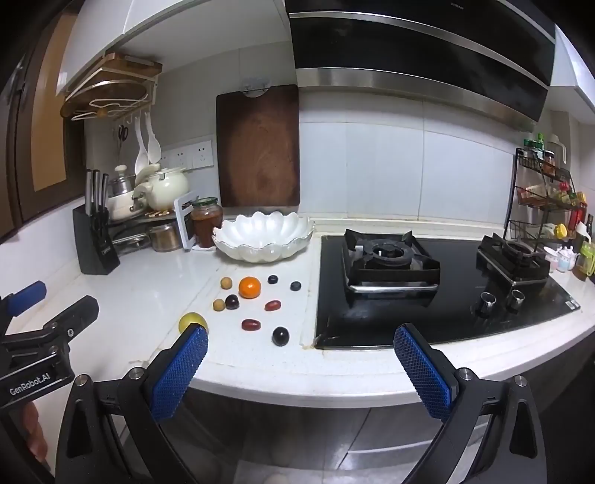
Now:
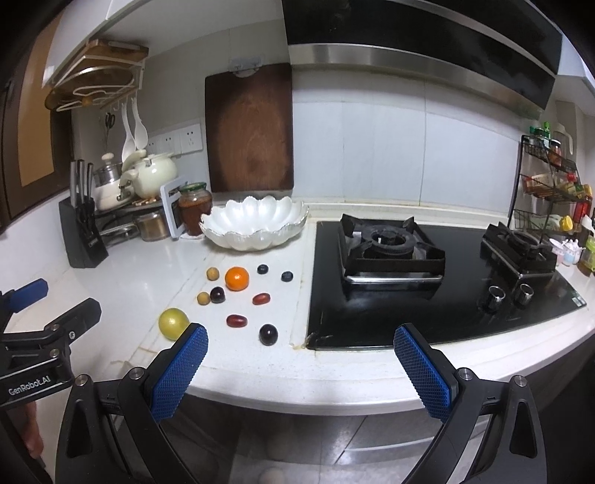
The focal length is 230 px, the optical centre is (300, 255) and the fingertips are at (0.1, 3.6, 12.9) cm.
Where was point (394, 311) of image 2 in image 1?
[394, 316]
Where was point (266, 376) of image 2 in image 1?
[280, 371]
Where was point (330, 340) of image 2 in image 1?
[336, 340]
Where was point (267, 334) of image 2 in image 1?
[280, 335]
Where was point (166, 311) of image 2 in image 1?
[186, 316]
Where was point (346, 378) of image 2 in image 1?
[351, 373]
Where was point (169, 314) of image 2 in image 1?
[189, 318]
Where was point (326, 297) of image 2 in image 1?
[332, 304]
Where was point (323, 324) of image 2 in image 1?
[329, 327]
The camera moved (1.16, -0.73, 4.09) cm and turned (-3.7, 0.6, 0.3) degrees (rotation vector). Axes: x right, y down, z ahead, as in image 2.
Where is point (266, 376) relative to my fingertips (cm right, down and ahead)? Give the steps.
Match in image 1: (280, 371)
Lens distortion: large, but it has little effect on this depth
Without the rotation = (280, 371) rotated by (3.7, -0.6, -0.3) degrees = (279, 353)
Disparity in y = 353 − 376 = -23 px
Pixels from centre = 353 − 255 = 98 px
Depth = (focal length × move down − pixels from centre × move ahead) / disparity = (230 × (-0.73) − 98 × 4.09) / (-23) = (-167.9 − 400.82) / (-23) = -568.72 / (-23) = 24.7 cm
Right of the camera ≈ -4.1 cm
Down from the camera ≈ 14.5 cm
From the fingertips = (right, down, depth) − fingertips = (-4.1, 14.5, 24.7) − (0.1, 3.6, 12.9) = (-4.2, 10.9, 11.8) cm
Between the fingers? no
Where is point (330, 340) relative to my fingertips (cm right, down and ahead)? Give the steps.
Match in image 1: (336, 340)
Lens distortion: too large to triangulate
Depth ≈ 29.4 cm
Right of the camera ≈ 4.0 cm
Down from the camera ≈ 11.4 cm
From the fingertips = (right, down, depth) − fingertips = (4.0, 11.4, 29.4) − (0.1, 3.6, 12.9) = (3.9, 7.8, 16.5) cm
Between the fingers? no
